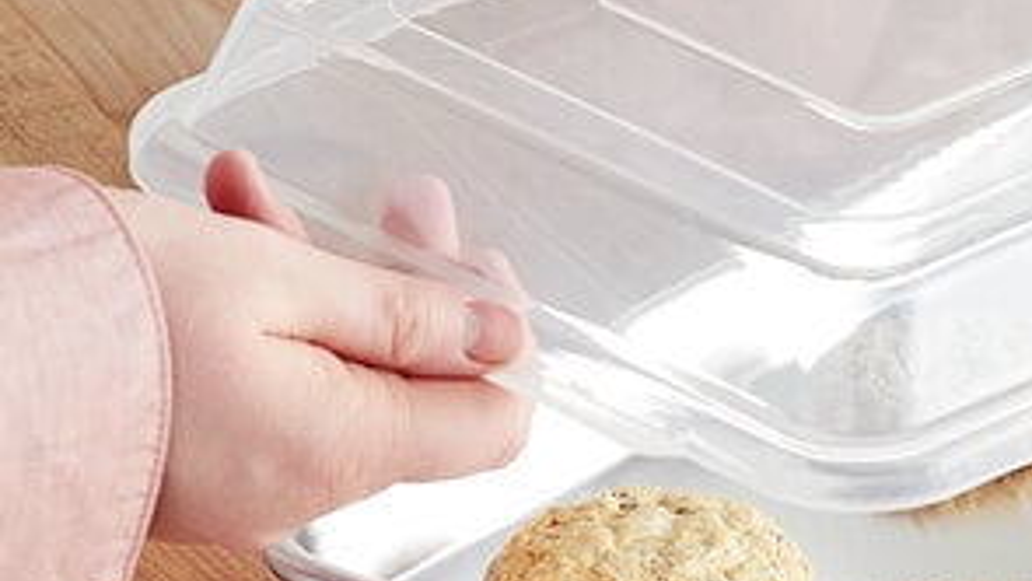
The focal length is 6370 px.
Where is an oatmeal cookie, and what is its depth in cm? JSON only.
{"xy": [648, 575], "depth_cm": 142.8}
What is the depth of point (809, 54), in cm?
143.2
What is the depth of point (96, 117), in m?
1.65
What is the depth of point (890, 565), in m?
1.47
